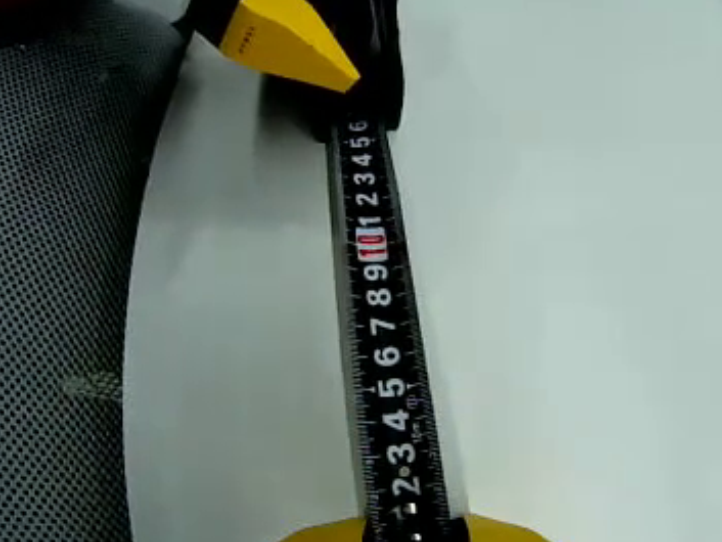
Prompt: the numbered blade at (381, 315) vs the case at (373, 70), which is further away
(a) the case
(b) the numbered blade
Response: a

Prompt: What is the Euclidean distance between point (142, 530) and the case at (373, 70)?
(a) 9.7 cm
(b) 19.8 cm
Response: b

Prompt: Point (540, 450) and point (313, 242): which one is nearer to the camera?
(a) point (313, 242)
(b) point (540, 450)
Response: b

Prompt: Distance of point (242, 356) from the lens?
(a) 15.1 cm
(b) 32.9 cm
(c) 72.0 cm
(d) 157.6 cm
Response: a

